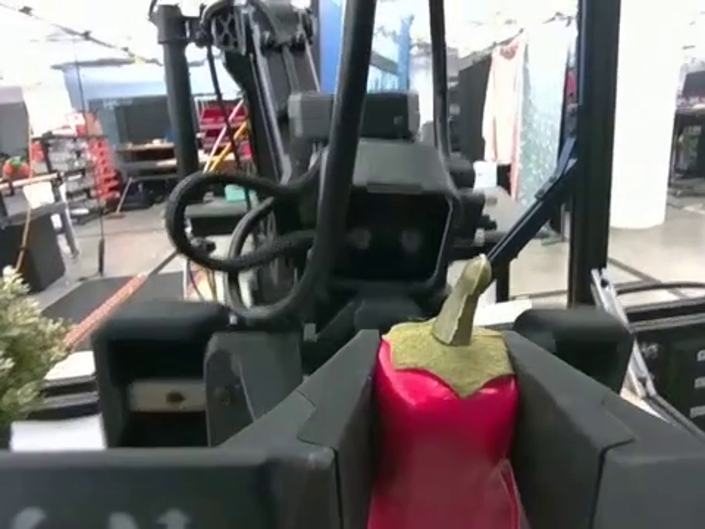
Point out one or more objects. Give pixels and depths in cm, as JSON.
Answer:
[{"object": "green stem", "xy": [458, 309], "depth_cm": 9.0}]

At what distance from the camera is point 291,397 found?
73mm

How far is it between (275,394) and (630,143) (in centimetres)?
408.3

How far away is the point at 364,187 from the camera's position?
161 millimetres

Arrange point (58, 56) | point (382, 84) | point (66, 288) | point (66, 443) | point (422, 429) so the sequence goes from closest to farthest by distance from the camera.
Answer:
1. point (422, 429)
2. point (66, 443)
3. point (382, 84)
4. point (66, 288)
5. point (58, 56)

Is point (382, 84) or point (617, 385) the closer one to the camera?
point (617, 385)

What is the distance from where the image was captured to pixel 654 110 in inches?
132.31

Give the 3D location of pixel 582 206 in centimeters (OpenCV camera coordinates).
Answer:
(25.6, -6.5, 50.8)

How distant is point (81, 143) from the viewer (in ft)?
15.451

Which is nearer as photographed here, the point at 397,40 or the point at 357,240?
the point at 357,240

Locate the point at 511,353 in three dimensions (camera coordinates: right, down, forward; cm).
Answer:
(3.1, 1.7, 9.1)

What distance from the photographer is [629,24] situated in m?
3.249

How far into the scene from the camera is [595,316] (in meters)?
0.174

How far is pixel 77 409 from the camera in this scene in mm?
557

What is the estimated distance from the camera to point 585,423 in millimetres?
63

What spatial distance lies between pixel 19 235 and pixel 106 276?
2.062 feet

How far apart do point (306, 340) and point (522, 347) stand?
98mm

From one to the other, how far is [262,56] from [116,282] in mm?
3793
